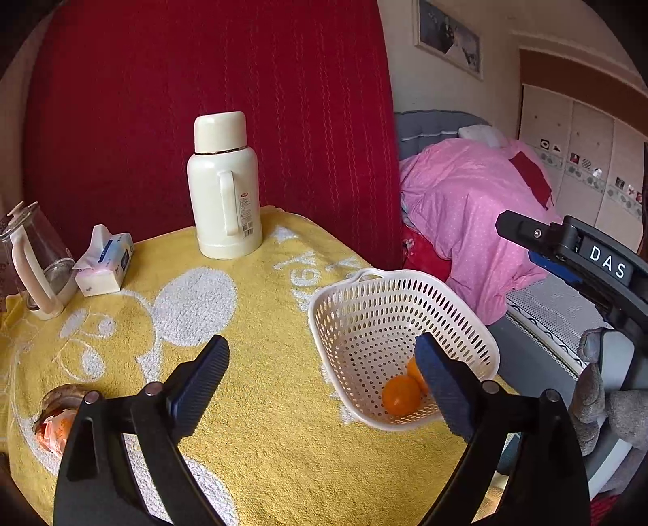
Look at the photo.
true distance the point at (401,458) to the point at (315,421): 9.0 cm.
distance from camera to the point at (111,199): 64.3 cm.
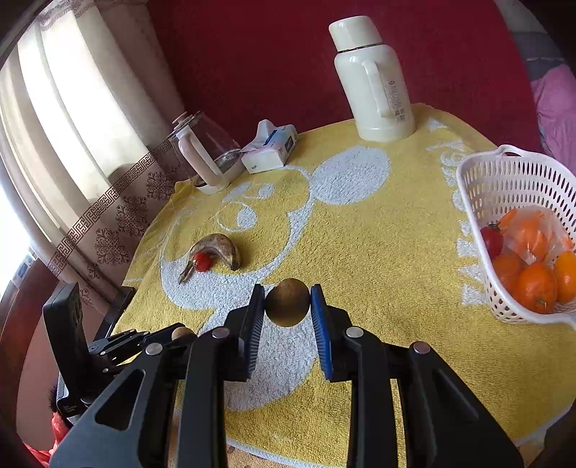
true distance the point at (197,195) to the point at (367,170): 43.4 cm.
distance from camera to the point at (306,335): 18.4 cm.
